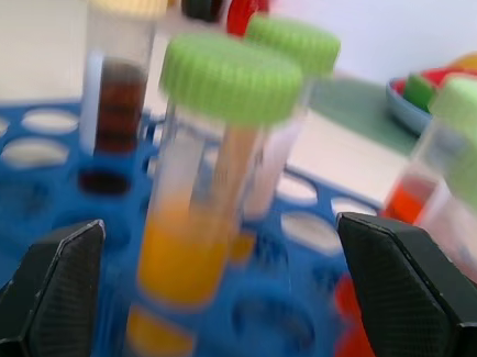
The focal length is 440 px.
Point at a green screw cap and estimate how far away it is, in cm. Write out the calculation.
Position in the image: (230, 80)
Edges: (165, 57), (294, 103)
Size in the image = sqrt((294 - 165)^2 + (103 - 57)^2) = 137 px
Physical size: about 3.1 cm
Distance = focal length * physical size / size in the image = 440 * 3.1 / 137 = 10.0 cm
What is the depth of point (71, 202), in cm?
16.7
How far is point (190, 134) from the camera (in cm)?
10.2
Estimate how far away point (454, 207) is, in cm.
9.1
